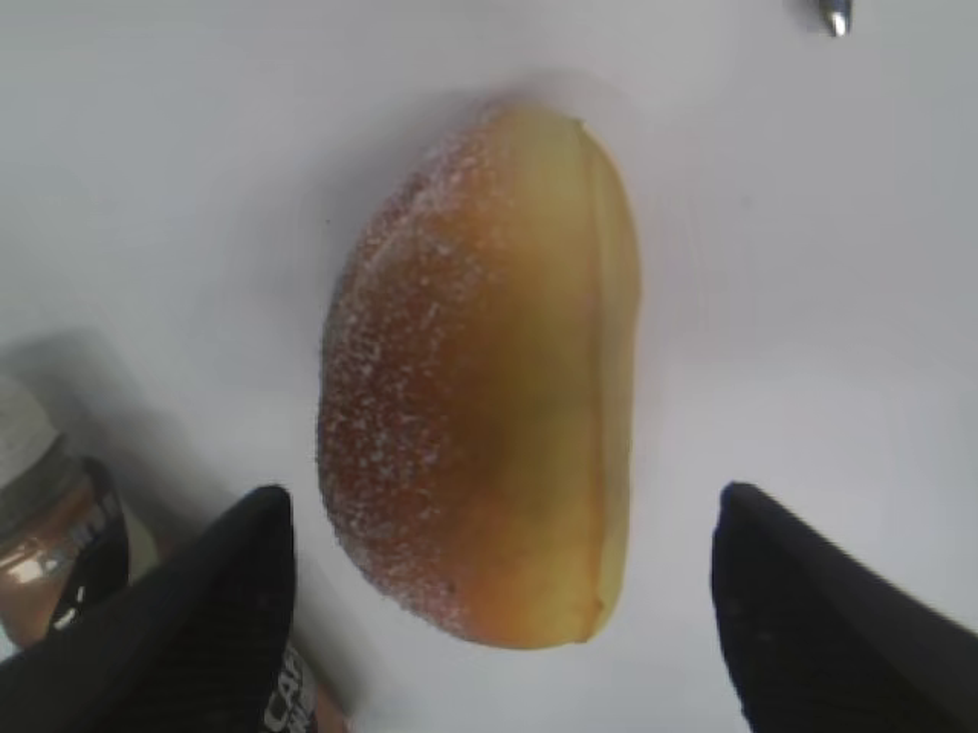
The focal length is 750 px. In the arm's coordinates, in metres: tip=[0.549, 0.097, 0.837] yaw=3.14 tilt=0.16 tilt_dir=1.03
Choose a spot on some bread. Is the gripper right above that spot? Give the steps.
Bread: pixel (482, 374)
Spot straight below the gripper: (508, 499)
Error right in the image ≈ -0.005 m
Error up in the image ≈ 0.023 m
Image right, in the arm's axes = (cos(yaw), sin(yaw)) = (cos(3.14), sin(3.14)) = (-1.000, 0.002)
Image up, in the arm's axes = (-sin(yaw), cos(yaw)) = (-0.002, -1.000)
Move = error right × image right + error up × image up = -0.005 × (-1.000, 0.002) + 0.023 × (-0.002, -1.000) = (0.005, -0.023) m
New position = tip + move = (0.549, 0.097) + (0.005, -0.023) = (0.554, 0.074) m
Distance to move = √(0.005² + (-0.023)²) = 0.024 m
Lined up (within 0.02 m)? 0.024 ≥ 0.02, so no
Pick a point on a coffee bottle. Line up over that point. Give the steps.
Coffee bottle: pixel (63, 565)
Spot straight below the gripper: (508, 499)
Error right in the image ≈ -0.102 m
Error up in the image ≈ -0.042 m
Image right, in the arm's axes = (cos(yaw), sin(yaw)) = (cos(3.14), sin(3.14)) = (-1.000, 0.002)
Image up, in the arm's axes = (-sin(yaw), cos(yaw)) = (-0.002, -1.000)
Move = error right × image right + error up × image up = -0.102 × (-1.000, 0.002) + (-0.042) × (-0.002, -1.000) = (0.102, 0.042) m
New position = tip + move = (0.549, 0.097) + (0.102, 0.042) = (0.651, 0.139) m
Distance to move = √(0.102² + 0.042²) = 0.110 m
Lined up to begin with (within 0.02 m)? 0.110 ≥ 0.02, so no
